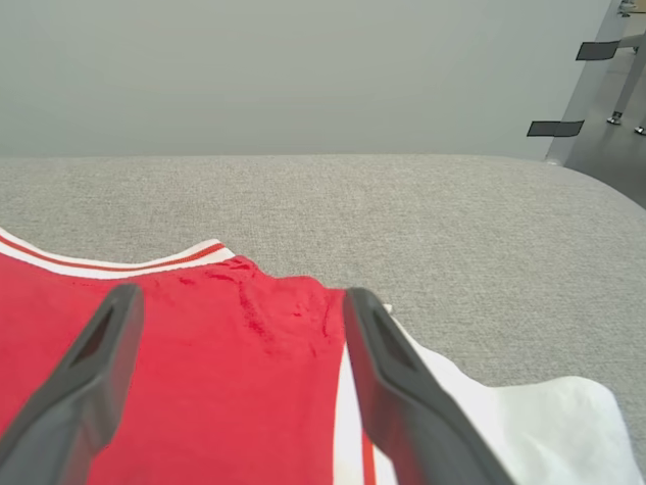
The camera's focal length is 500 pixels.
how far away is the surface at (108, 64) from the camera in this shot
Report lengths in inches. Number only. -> 20.6
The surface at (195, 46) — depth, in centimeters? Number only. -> 53.1
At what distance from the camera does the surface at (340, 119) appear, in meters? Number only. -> 0.615
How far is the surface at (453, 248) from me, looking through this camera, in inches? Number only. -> 11.8
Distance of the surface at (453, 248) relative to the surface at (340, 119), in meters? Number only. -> 0.353
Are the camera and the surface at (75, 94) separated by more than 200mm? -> Yep.
